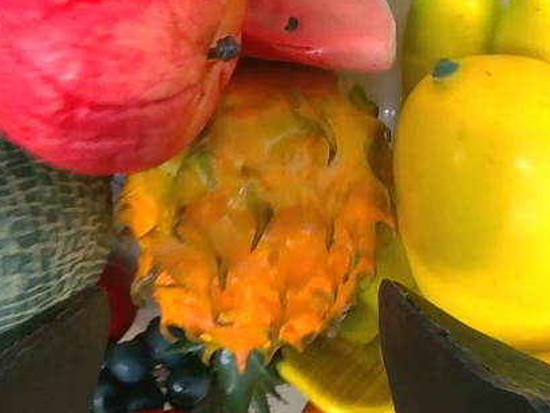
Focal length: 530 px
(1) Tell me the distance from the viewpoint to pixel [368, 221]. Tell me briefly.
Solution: 16.7 cm or so.
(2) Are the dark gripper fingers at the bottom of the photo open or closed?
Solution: The gripper is open, with its two fingers spread apart.
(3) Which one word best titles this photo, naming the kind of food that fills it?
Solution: Fruit
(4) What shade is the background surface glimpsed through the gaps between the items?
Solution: Pale, greyish white
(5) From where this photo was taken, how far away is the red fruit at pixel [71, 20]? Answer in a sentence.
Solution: It's roughly 9.2 cm from the lens.
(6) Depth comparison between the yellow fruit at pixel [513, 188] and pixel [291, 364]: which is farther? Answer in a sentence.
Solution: It would be pixel [291, 364].
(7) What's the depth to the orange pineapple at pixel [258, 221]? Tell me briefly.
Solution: Looks like 14.9 cm.
